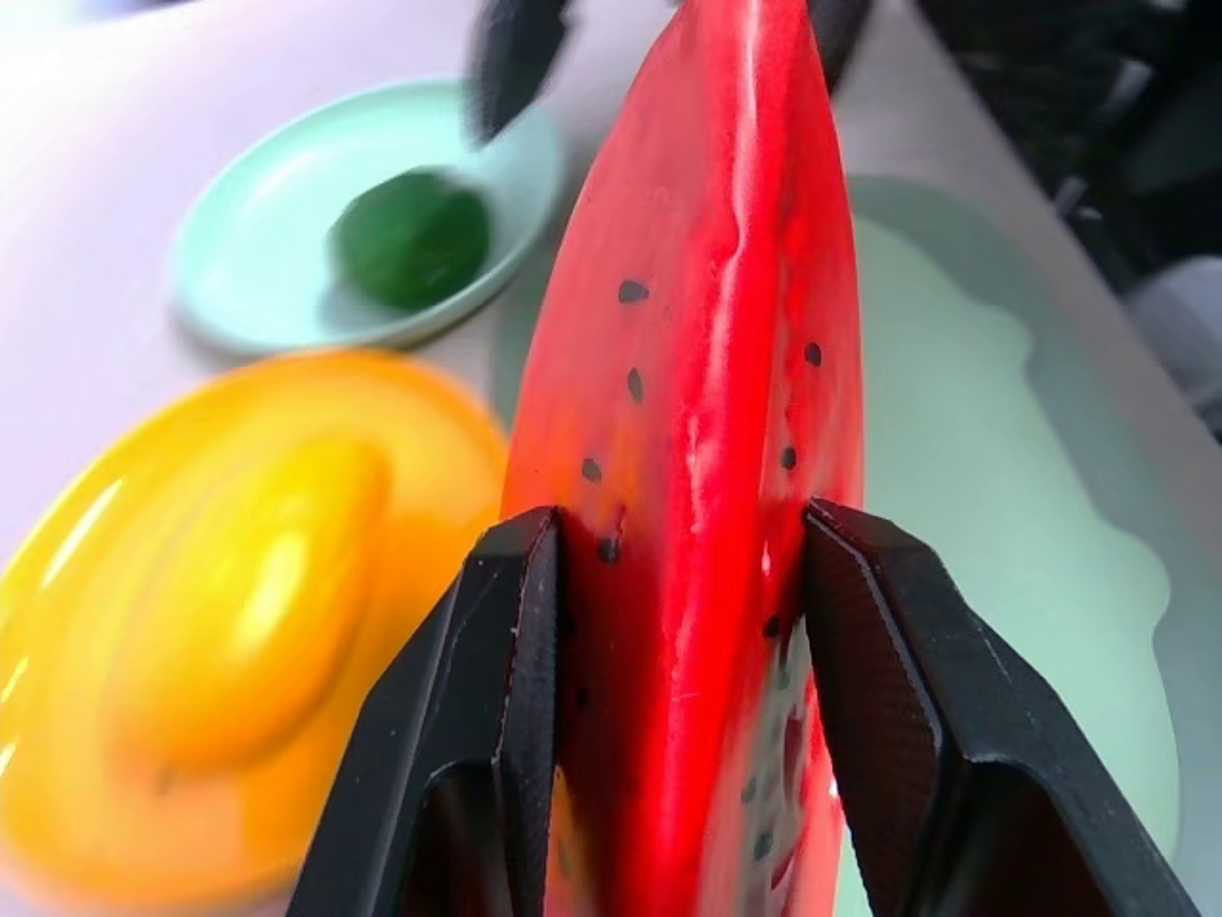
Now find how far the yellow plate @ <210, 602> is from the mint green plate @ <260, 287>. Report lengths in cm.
16.8 cm.
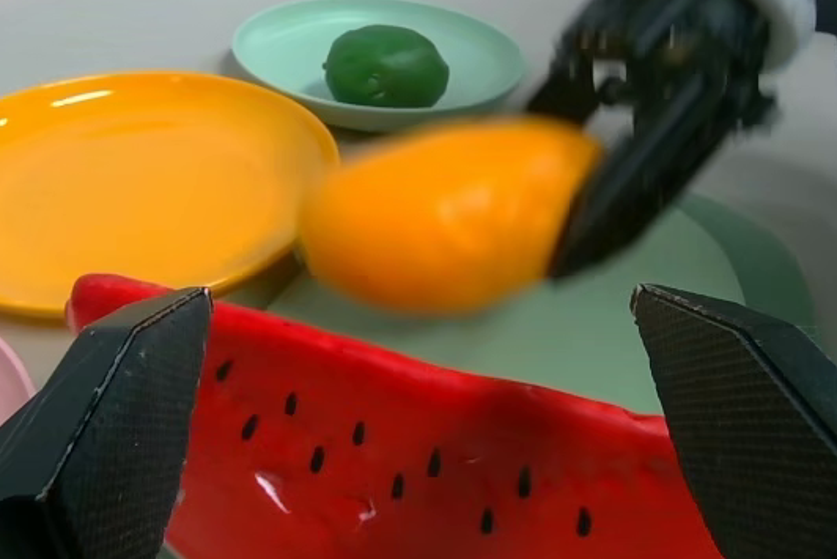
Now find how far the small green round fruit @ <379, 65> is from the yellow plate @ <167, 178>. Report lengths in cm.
13.6 cm.
